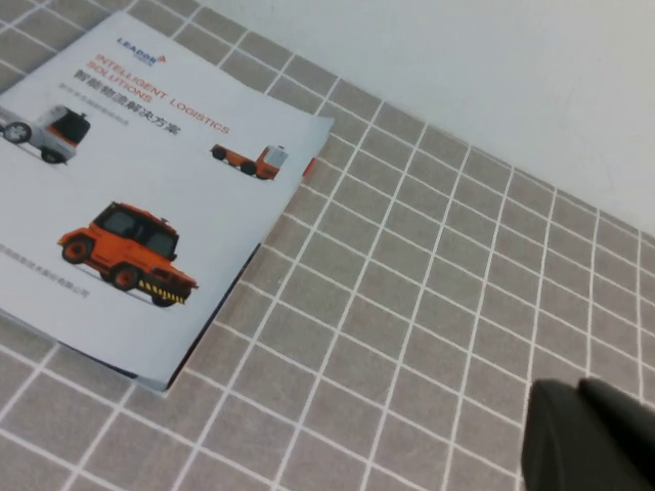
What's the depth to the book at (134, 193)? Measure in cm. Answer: 43.5 cm.
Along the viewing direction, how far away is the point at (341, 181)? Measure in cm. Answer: 52.1 cm.
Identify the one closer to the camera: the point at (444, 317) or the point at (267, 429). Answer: The point at (267, 429).
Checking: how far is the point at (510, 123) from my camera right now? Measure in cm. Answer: 58.7 cm.
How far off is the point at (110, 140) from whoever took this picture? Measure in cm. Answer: 45.6 cm.
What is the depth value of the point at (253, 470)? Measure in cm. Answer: 35.0 cm.
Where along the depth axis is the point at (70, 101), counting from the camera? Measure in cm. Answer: 46.3 cm.
